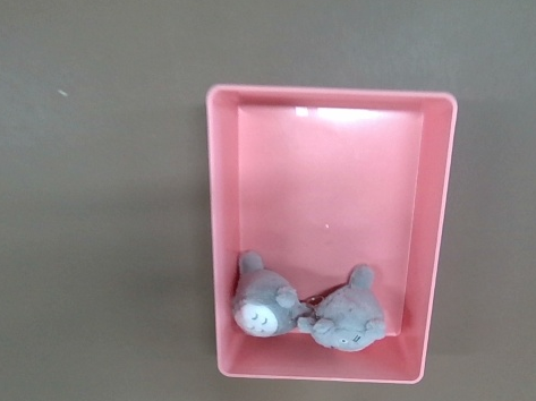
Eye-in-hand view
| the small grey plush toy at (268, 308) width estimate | 78 mm |
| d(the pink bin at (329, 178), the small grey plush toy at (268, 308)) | 175 mm |
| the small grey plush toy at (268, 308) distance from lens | 515 mm |
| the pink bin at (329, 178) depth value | 538 mm |
